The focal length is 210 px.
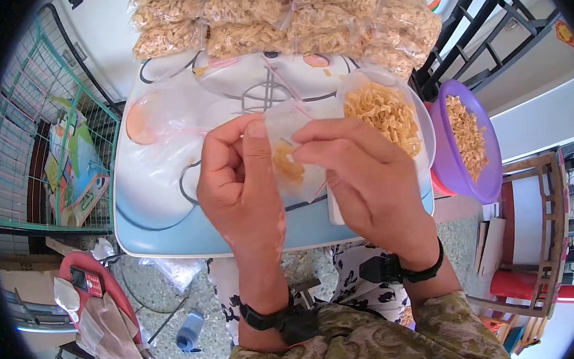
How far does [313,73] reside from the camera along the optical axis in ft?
1.11

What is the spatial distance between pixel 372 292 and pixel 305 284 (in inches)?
17.28

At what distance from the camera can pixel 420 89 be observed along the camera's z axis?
1132mm

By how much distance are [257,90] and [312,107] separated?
0.10m

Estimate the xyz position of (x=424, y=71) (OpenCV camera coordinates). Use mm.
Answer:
(923, -746, 1026)

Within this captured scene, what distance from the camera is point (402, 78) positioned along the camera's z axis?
38.1 cm

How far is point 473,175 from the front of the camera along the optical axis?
45.4 centimetres

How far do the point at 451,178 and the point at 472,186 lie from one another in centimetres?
6.8

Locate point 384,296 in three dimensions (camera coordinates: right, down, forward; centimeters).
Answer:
(20.6, 25.1, 35.4)

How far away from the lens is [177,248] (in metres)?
0.27

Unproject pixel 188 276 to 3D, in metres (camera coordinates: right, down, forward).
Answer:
(-0.365, 0.349, 0.634)

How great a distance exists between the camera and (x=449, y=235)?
96.8cm

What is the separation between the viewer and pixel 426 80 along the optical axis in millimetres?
1062

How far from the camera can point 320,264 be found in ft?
2.61

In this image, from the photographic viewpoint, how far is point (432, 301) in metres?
0.20

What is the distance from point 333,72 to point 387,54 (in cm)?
13.5
